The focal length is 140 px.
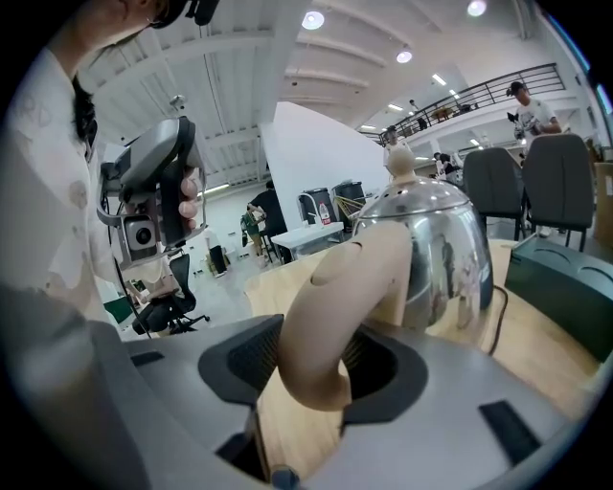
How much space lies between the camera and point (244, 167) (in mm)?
3813

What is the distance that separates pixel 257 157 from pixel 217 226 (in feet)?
9.07

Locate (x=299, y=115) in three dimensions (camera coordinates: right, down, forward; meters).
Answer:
(-0.221, -2.997, 2.701)

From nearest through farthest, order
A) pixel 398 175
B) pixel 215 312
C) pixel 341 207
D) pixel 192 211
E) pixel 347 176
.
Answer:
pixel 398 175 < pixel 192 211 < pixel 341 207 < pixel 215 312 < pixel 347 176

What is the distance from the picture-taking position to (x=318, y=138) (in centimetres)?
289.9

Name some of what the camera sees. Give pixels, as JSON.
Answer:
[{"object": "handle", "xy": [335, 306]}, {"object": "kettle", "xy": [437, 248]}]

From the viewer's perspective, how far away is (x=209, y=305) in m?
2.20

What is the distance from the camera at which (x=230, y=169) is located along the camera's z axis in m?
3.65

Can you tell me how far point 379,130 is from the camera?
17.719 ft

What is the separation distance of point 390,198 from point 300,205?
103.94 inches

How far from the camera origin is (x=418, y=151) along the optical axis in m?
4.44

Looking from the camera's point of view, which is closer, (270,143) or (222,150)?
(270,143)

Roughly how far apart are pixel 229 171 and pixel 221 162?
62.9 cm

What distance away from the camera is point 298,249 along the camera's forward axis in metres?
1.04

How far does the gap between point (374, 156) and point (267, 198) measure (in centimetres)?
341.2

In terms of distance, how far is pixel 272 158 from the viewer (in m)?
2.19

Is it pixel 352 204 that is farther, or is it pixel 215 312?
pixel 215 312

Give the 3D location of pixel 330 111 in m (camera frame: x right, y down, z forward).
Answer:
(0.914, -5.509, 4.718)
